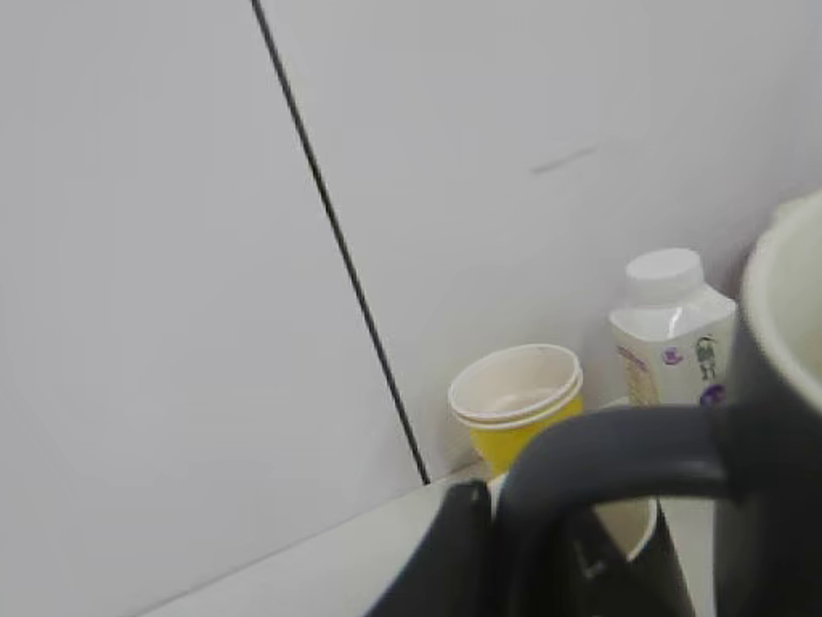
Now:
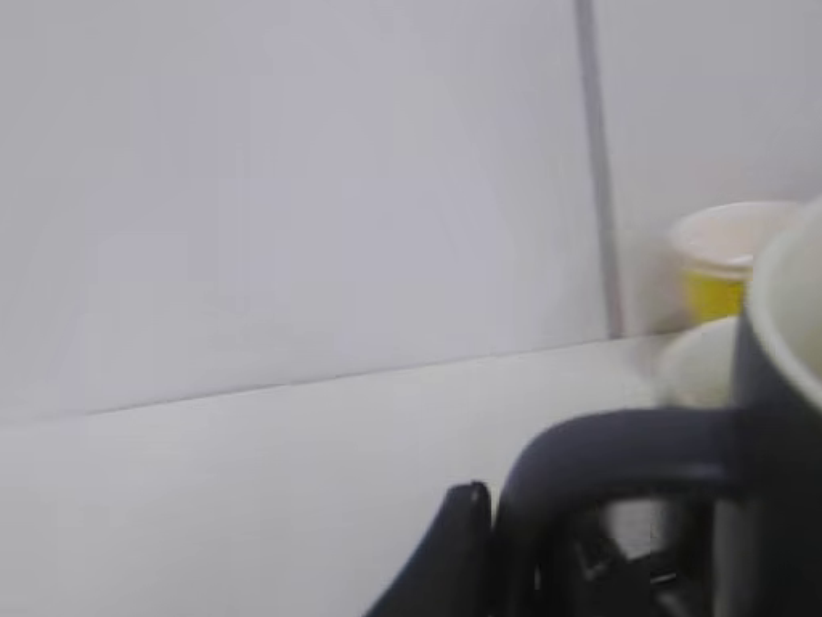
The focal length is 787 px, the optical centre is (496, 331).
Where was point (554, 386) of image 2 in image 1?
[385, 546]
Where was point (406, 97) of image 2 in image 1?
[185, 329]
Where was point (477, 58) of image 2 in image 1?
[244, 283]
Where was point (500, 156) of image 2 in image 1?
[285, 357]
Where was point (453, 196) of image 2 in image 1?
[250, 402]
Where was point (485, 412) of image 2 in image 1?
[327, 591]
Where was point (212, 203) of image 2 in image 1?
[9, 471]
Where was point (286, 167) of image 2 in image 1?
[79, 419]
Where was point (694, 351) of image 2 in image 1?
hidden
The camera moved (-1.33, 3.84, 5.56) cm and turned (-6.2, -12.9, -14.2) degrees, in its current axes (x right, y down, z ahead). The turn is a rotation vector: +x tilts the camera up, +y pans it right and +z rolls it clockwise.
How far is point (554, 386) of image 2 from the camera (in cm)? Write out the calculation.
Match in image 1: (385, 546)
Lens distortion: small
Without the rotation = (385, 546) rotated by (6.2, 12.9, 14.2) degrees = (525, 444)
Shift in y = 444 - 386 = 58 px
Pixels from centre = 444 - 331 = 113 px
Depth = (focal length * move down - pixels from centre * move ahead) / shift = (787 * 3.84 - 113 * 5.56) / 58 = (3022.08 - 628.28) / 58 = 2393.8 / 58 = 41.3 cm
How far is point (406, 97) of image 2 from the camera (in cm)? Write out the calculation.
Match in image 1: (185, 329)
Lens distortion: small
Without the rotation = (185, 329) rotated by (6.2, 12.9, 14.2) degrees = (392, 195)
Shift in y = 195 - 97 = 98 px
Pixels from centre = 195 - 331 = -136 px
Depth = (focal length * move down - pixels from centre * move ahead) / shift = (787 * 3.84 - (-136) * 5.56) / 98 = (3022.08 - (-756.16)) / 98 = 3778.24 / 98 = 38.6 cm
